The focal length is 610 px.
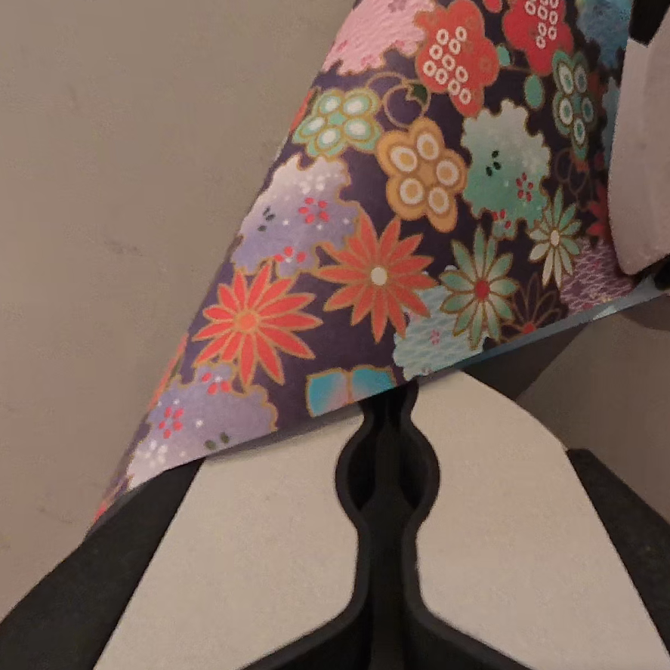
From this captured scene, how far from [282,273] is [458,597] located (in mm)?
59

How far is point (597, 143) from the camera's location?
0.434ft

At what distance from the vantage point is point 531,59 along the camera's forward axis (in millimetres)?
122

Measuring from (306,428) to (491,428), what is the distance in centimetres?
3.1

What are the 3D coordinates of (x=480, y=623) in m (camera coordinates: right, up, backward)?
(0.016, -0.033, -0.064)

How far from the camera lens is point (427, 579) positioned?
7.1 centimetres

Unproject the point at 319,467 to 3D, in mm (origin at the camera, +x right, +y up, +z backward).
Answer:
(-2, -20, -91)

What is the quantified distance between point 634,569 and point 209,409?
6.5 centimetres

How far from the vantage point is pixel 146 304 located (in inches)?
6.36

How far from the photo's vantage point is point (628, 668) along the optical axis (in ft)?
0.191

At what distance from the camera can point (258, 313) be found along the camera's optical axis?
102 millimetres

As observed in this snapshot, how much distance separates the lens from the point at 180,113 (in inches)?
6.78

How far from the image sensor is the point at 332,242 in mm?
105

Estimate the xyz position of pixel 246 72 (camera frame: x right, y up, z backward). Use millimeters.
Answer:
(-22, 68, -171)

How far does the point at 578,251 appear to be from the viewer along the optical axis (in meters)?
0.131
